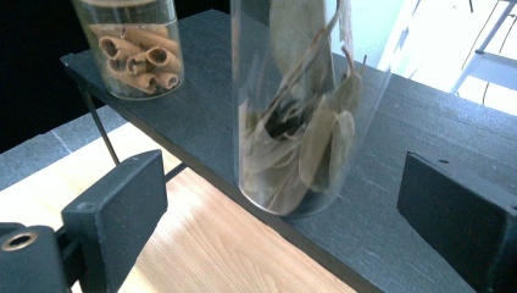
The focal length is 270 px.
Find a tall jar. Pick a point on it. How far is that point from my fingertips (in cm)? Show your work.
Where the fingertips would meet: pixel (278, 161), depth ≈ 11.2 cm
Tall jar: pixel (129, 27), depth ≈ 17.3 cm
Forward = object depth − fingertip depth = 17.3 − 11.2 = 6.1 cm
Right of the fingertips ≈ -9.3 cm
Down from the fingertips ≈ -8.4 cm
Straight-line distance = √(forward² + right² + down²) = √(6.1² + (-9.3)² + (-8.4)²) = 13.9 cm
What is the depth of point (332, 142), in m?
0.104
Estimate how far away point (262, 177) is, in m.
0.127
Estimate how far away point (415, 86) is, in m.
0.238
